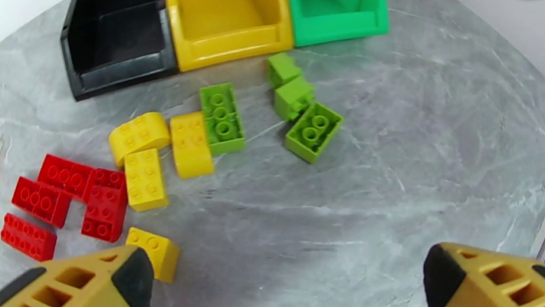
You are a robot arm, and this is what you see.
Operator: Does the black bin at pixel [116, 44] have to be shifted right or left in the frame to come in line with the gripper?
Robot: right
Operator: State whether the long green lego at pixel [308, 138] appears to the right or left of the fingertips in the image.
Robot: right
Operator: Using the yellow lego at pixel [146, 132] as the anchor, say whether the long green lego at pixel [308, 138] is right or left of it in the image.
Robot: right
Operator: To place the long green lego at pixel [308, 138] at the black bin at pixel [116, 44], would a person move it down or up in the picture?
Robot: up
